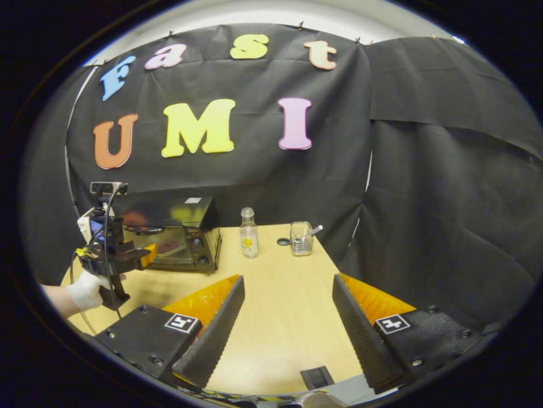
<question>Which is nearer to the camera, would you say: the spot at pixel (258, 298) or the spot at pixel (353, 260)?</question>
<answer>The spot at pixel (258, 298)</answer>
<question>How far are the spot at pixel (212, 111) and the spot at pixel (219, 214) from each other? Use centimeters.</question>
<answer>53.3 cm</answer>
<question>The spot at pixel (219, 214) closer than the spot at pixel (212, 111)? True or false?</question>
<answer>False</answer>
